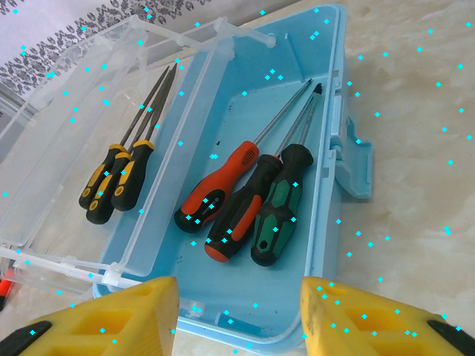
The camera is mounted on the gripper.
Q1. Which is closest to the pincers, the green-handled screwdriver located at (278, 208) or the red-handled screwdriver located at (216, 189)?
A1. the green-handled screwdriver

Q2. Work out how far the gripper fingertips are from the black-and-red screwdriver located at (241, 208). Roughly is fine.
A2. roughly 0.13 m

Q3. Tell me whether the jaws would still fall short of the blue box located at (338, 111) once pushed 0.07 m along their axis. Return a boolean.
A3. true

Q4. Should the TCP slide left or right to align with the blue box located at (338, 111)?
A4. right

